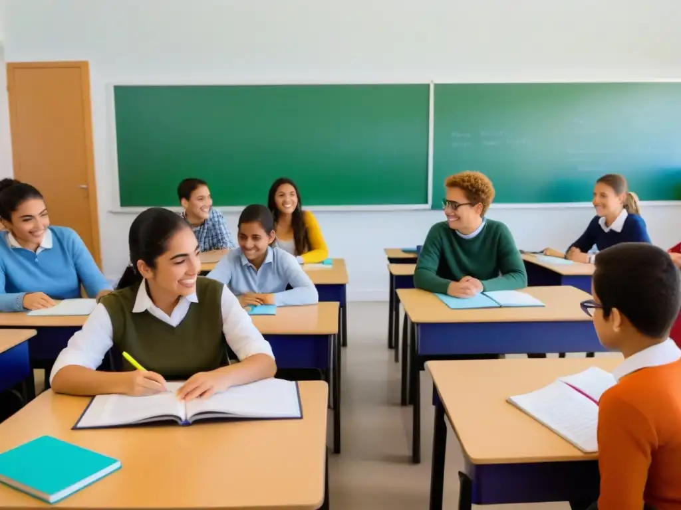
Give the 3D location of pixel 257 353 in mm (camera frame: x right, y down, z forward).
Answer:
(-231, 275, 1513)

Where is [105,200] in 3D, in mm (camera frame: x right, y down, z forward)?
(-2211, -516, 5105)

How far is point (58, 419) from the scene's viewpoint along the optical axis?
1.26 meters

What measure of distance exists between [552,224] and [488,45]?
177 cm

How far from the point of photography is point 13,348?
180 cm

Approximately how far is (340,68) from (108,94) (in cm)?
211

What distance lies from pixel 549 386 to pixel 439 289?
44.0 inches

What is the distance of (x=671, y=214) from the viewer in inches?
204

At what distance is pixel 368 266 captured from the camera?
5.27 meters

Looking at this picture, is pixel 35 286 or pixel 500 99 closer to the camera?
pixel 35 286

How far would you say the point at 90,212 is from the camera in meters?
5.10

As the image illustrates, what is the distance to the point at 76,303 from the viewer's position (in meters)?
2.33

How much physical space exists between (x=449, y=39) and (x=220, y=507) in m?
4.76

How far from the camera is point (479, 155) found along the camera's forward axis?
5.04m

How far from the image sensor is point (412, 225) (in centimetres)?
518

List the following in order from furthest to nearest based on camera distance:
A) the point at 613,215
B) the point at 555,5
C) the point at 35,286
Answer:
the point at 555,5
the point at 613,215
the point at 35,286

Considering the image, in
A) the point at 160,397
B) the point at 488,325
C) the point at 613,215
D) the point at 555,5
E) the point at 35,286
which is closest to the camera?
the point at 160,397

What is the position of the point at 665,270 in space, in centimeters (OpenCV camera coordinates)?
(64, 3, 107)

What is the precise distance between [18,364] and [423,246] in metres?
1.81

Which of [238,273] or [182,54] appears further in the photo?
[182,54]

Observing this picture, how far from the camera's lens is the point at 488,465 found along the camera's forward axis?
118cm

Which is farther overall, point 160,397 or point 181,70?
point 181,70

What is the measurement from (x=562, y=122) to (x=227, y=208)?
3195mm
